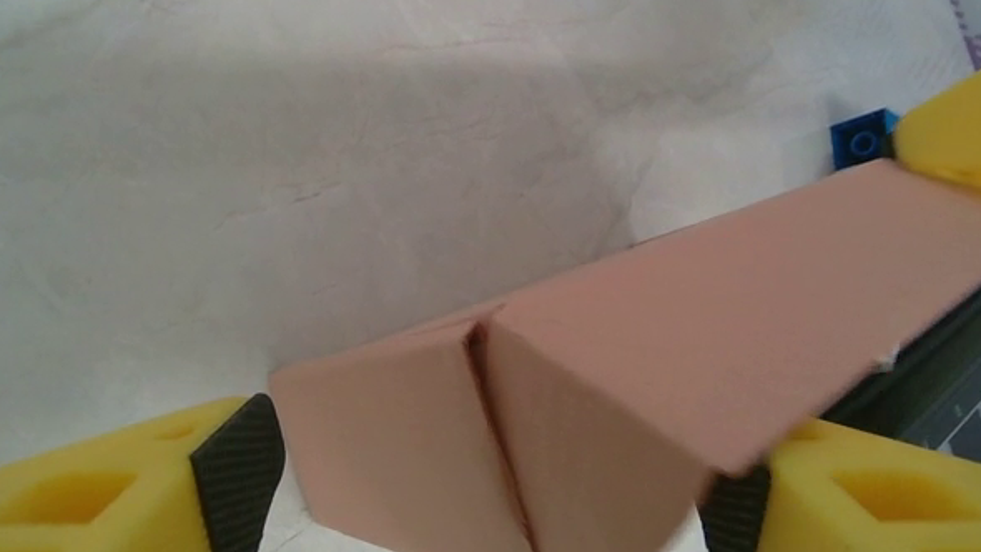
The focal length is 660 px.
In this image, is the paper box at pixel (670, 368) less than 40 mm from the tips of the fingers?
Yes.
